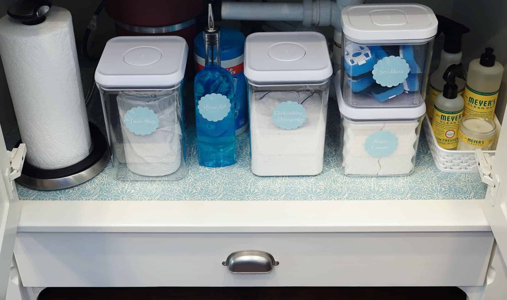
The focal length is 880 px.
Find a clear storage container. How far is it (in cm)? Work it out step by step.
Position in the image: (287, 102)
Edges: (287, 33), (287, 175)
Size in the image = 175 − 33 = 142 px
Actual size ≈ 25.4 cm
Distance from the camera = focal length × actual size / size in the image = 880 × 25.4 / 142 = 157.4 cm
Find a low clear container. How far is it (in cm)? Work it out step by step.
Position in the image: (144, 105)
Edges: (139, 36), (149, 179)
Size in the image = √((149 − 139)² + (179 − 36)²) = 143 px
Actual size ≈ 25.7 cm
Distance from the camera = focal length × actual size / size in the image = 880 × 25.7 / 143 = 158.2 cm
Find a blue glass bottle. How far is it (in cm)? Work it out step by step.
Position in the image: (215, 104)
Edges: (210, 4), (216, 167)
Size in the image = √((216 − 210)² + (167 − 4)²) = 163 px
Actual size ≈ 29.6 cm
Distance from the camera = focal length × actual size / size in the image = 880 × 29.6 / 163 = 159.8 cm
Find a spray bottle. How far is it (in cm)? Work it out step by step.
Position in the image: (446, 59)
Edges: (430, 120), (454, 20)
Size in the image = √((454 − 430)² + (120 − 20)²) = 103 px
Actual size ≈ 19.6 cm
Distance from the camera = focal length × actual size / size in the image = 880 × 19.6 / 103 = 167.5 cm
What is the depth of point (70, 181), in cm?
163.2
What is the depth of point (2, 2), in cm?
174.6
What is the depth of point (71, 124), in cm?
160.4
